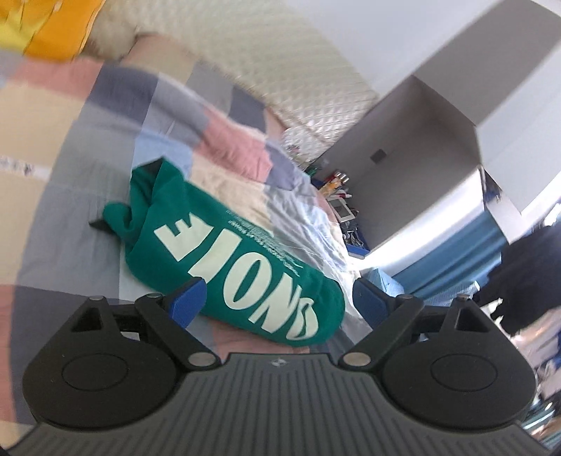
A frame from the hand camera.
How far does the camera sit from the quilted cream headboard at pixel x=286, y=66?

876 millimeters

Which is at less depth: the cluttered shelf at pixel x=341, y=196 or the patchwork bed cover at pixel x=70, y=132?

the patchwork bed cover

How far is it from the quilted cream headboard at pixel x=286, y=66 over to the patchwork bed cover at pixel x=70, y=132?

768 millimeters

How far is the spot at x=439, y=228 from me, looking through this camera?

1390 millimeters

